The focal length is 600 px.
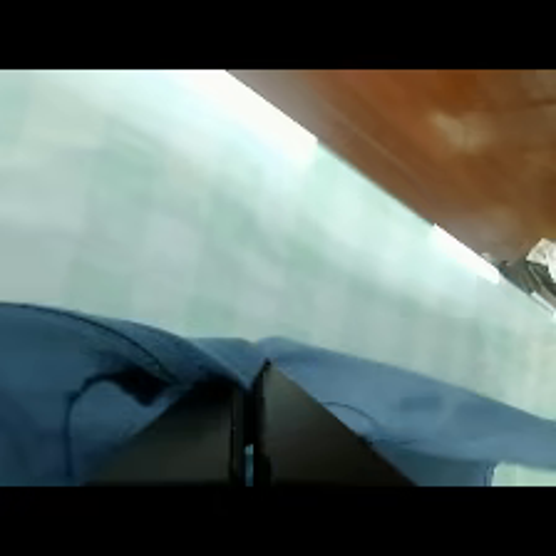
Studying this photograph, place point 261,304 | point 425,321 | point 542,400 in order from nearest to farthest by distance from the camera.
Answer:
point 261,304 < point 425,321 < point 542,400

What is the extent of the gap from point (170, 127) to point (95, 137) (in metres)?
0.048

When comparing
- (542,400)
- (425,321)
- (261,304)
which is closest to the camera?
(261,304)

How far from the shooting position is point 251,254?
0.381 meters

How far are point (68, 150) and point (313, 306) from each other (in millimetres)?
209

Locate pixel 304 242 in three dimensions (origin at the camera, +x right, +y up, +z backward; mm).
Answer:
(31, 32, -417)

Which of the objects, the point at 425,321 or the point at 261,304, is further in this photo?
the point at 425,321

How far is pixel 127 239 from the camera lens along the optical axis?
31.3cm

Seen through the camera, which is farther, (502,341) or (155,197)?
(502,341)

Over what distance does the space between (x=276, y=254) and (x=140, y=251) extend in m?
0.109

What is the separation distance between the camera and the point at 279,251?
0.399 meters

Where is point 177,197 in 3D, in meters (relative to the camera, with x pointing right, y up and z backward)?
(-0.046, 0.051, -0.335)

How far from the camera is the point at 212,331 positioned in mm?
358

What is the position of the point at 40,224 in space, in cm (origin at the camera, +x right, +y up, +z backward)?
(-10.2, 2.9, -27.8)

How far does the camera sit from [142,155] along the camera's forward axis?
31.7 cm

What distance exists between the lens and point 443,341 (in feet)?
1.888

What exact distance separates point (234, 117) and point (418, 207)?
233mm

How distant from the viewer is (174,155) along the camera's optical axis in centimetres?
33.3

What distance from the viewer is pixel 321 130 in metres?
0.423

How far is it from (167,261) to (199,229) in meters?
0.030

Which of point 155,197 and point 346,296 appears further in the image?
point 346,296

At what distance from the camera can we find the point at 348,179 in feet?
1.481

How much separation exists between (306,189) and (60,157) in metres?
0.183
